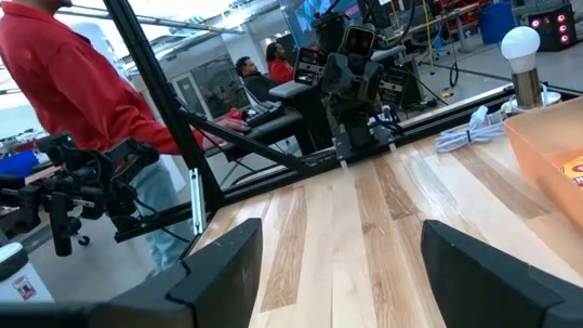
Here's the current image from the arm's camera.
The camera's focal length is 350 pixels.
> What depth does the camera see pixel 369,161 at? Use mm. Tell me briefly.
Around 717 millimeters.
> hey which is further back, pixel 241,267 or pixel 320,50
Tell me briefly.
Pixel 320,50, by depth.
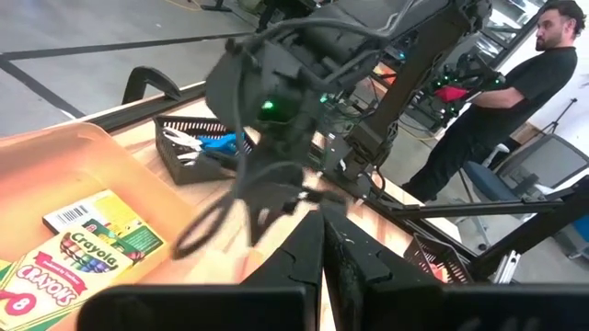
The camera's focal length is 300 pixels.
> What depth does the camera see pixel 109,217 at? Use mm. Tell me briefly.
Around 338 millimeters.
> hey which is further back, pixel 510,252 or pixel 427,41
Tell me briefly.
Pixel 510,252, by depth.
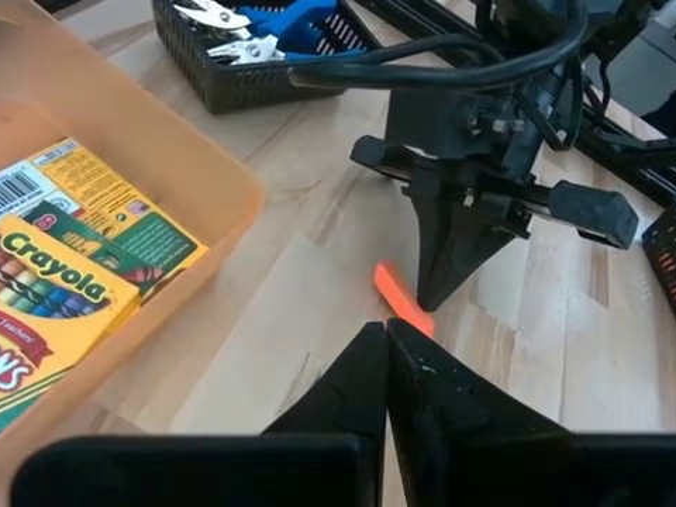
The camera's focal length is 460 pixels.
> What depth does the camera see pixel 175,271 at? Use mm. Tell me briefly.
Around 243 millimeters.
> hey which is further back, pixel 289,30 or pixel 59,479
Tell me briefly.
Pixel 289,30, by depth.
